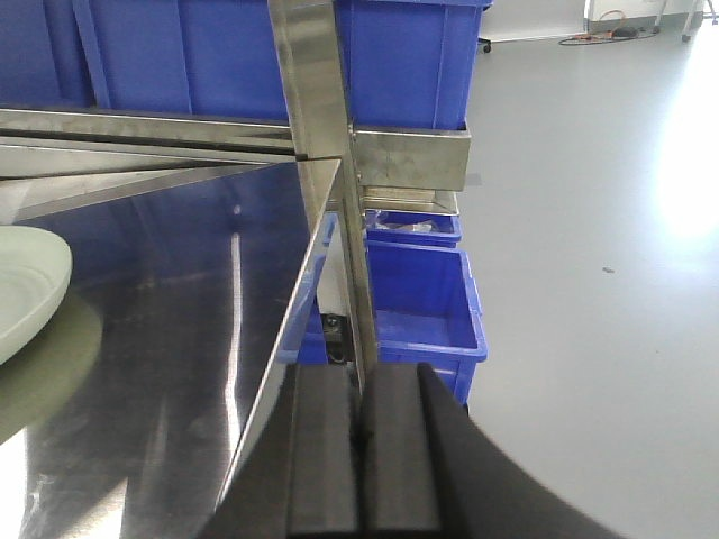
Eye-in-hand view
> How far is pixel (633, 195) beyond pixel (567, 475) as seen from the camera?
39.7 inches
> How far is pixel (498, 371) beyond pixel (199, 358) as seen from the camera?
41.6 inches
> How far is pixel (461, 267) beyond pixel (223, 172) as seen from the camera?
21.7 inches
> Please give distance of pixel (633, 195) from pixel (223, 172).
76.0 inches
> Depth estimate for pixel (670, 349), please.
55.8 inches
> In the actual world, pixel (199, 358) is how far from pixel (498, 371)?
46.0 inches
